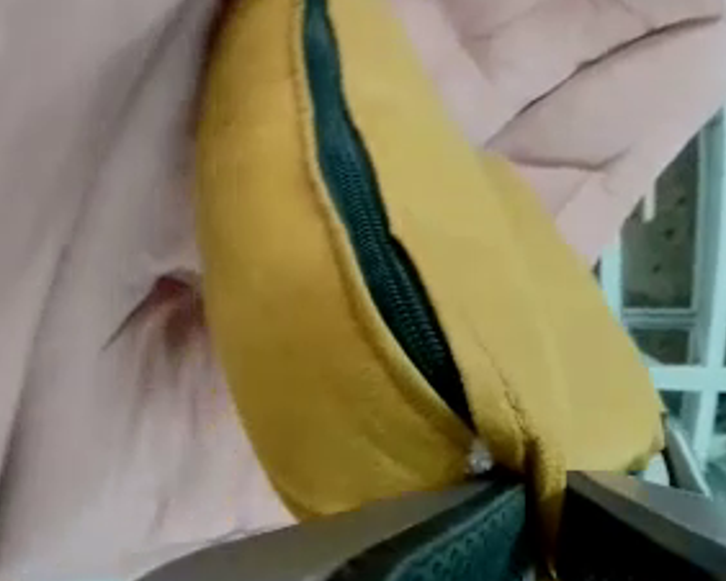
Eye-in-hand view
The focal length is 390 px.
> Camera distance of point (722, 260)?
The camera is 937 mm from point (722, 260).
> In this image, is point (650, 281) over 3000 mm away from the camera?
No.
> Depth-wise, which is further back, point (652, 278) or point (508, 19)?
point (652, 278)
